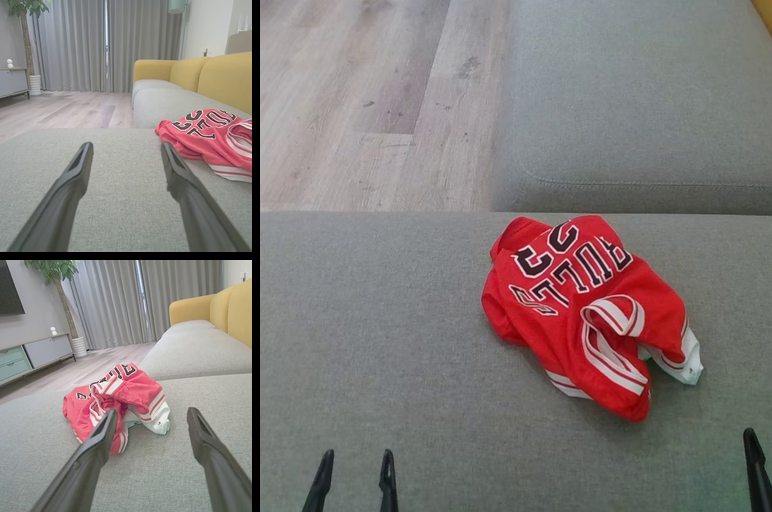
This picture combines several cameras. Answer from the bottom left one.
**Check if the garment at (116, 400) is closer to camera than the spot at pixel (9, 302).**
Yes

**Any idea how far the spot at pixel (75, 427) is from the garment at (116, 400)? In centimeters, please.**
About 7.2 cm

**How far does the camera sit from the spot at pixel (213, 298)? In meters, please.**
About 2.193 m

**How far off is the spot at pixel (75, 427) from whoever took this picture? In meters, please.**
About 0.264 m

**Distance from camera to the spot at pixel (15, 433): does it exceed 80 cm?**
No

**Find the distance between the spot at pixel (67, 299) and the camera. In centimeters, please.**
About 369.7 cm

